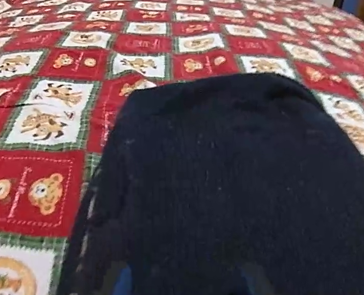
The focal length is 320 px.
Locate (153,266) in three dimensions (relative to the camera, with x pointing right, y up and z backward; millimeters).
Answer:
(-13, -53, -130)

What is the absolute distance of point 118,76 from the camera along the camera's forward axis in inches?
15.83

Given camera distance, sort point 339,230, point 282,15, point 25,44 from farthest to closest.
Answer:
point 282,15 → point 25,44 → point 339,230

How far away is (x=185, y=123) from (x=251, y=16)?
62.4 cm

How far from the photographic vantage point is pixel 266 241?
147 mm

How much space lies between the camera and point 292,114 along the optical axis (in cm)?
24.4

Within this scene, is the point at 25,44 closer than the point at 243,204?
No

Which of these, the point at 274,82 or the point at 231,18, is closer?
the point at 274,82

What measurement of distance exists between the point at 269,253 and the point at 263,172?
0.186ft

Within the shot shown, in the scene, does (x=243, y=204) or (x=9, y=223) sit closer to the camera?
(x=243, y=204)

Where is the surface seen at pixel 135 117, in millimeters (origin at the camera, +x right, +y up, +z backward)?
(-33, 21, -221)

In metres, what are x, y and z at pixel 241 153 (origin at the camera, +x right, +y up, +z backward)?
(0.038, -0.003, -0.198)

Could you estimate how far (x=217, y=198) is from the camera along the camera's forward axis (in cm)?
16.6

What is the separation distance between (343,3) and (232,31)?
6.955ft

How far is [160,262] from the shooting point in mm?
133

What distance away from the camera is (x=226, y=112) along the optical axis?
0.774 ft

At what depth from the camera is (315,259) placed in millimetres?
140

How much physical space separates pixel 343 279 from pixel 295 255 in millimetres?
28

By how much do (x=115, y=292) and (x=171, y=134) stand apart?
0.131 metres

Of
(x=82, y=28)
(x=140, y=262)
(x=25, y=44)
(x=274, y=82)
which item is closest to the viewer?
(x=140, y=262)

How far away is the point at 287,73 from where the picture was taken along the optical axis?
44.2 centimetres

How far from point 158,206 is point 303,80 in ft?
1.178

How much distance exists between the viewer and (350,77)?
48.5cm
